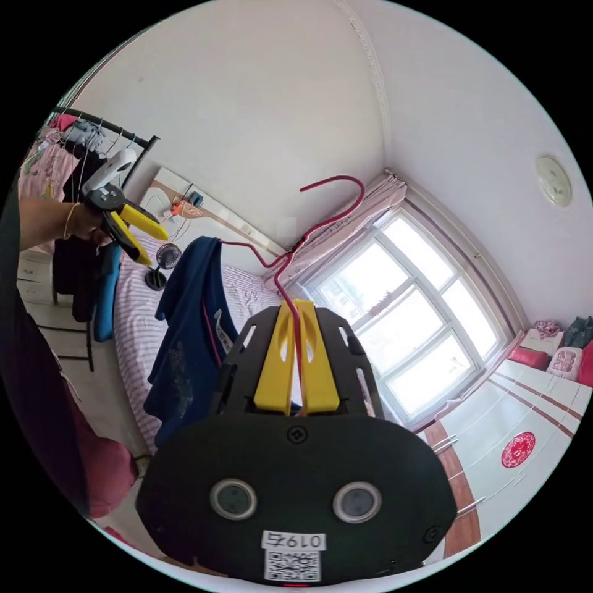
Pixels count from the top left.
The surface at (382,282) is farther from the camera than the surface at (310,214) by 0.42 m.
